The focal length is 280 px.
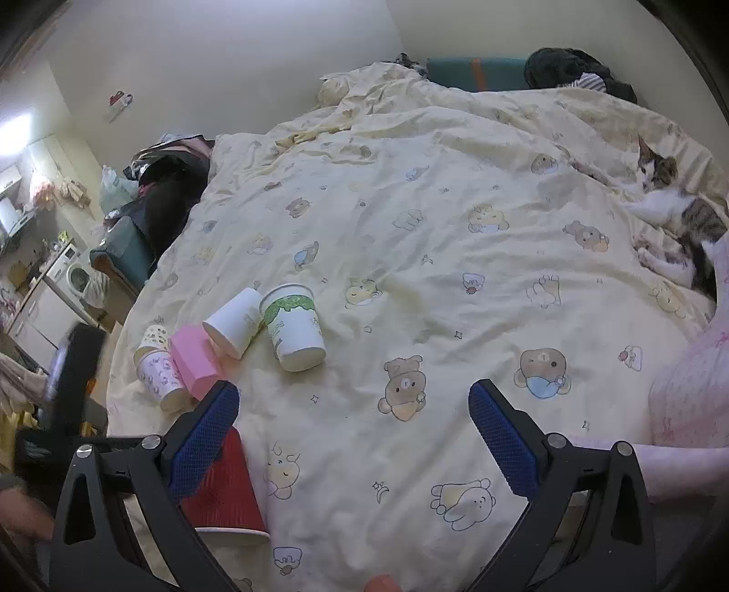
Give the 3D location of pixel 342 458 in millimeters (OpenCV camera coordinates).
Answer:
(-9, 143, 229)

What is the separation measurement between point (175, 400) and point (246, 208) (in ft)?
1.691

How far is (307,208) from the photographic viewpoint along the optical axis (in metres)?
0.550

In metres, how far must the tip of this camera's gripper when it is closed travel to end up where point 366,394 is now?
0.154

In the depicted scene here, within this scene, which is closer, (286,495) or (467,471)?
(467,471)

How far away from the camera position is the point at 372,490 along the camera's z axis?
0.657 ft

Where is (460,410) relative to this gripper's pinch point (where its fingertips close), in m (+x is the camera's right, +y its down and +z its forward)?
(0.093, 0.058, 0.092)

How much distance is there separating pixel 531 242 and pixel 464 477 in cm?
29.3

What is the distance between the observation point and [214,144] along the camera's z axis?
110.5 cm

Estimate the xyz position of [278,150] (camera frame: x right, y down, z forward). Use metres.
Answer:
(-0.324, -0.663, 1.063)

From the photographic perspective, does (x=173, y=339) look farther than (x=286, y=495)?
Yes

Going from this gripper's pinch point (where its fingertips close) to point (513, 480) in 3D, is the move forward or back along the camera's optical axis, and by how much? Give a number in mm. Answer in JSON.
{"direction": "back", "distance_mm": 64}

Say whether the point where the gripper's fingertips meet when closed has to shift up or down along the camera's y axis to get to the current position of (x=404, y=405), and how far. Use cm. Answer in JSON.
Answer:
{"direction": "down", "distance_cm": 5.9}

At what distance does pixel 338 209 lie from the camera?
1.641ft

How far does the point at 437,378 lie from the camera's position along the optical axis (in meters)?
0.252

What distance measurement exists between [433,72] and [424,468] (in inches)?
64.32

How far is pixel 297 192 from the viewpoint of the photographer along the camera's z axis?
0.630m

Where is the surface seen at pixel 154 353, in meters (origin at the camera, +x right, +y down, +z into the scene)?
(-0.286, 0.072, 0.327)

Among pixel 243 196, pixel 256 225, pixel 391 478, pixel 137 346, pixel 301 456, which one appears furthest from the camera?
pixel 243 196

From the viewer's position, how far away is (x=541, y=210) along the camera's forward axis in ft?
1.087

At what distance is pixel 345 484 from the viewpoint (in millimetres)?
210

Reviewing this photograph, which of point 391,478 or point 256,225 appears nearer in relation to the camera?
point 391,478

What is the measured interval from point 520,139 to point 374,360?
0.492m

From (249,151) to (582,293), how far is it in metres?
1.237

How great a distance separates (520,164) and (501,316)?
32.2 centimetres

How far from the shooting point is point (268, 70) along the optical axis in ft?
3.713

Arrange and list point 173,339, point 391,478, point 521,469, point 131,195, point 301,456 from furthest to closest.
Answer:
1. point 131,195
2. point 173,339
3. point 301,456
4. point 391,478
5. point 521,469
